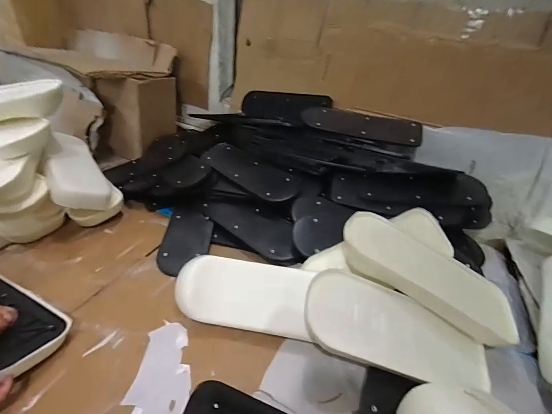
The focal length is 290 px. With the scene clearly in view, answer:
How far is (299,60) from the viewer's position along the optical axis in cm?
118.6

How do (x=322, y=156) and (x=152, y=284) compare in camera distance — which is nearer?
(x=152, y=284)

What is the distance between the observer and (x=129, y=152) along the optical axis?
1287mm

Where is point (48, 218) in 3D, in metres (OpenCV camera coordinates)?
(-0.715, 0.035, 0.923)

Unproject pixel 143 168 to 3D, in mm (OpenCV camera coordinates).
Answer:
(-521, -152, 1158)

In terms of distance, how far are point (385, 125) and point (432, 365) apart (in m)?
0.716

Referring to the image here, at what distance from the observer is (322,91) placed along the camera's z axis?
120.8 centimetres

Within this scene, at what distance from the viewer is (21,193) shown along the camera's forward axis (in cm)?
83.7

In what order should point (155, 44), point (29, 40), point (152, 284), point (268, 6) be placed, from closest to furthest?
point (152, 284)
point (268, 6)
point (155, 44)
point (29, 40)

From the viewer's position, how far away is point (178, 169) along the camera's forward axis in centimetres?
107.2

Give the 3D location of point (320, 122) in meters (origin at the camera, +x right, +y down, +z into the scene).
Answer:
(0.156, -0.295, 1.031)

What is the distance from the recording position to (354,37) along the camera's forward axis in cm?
106.6

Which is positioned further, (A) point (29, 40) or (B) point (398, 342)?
(A) point (29, 40)

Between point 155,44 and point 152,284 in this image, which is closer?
point 152,284

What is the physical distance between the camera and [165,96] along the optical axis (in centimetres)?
129.6

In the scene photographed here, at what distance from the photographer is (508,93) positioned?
0.860m

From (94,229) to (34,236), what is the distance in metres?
0.162

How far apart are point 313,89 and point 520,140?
2.399 ft

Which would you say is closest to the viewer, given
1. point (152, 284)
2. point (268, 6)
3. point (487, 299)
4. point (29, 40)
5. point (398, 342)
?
point (398, 342)

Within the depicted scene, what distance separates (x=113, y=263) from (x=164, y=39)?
3.492ft

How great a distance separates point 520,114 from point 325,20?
0.704 metres

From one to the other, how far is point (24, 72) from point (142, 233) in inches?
38.34

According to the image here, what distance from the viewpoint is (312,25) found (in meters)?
1.092
